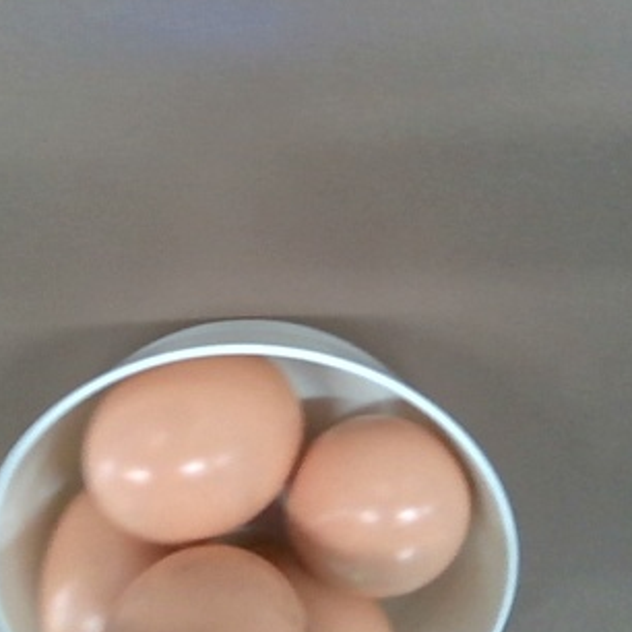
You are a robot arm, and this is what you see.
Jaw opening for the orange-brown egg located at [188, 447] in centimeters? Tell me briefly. Just about 4.8 centimeters.
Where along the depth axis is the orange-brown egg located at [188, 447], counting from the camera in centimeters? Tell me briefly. Roughly 16.1 centimeters.
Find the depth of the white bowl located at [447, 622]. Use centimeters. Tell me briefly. Close to 20.0 centimeters.
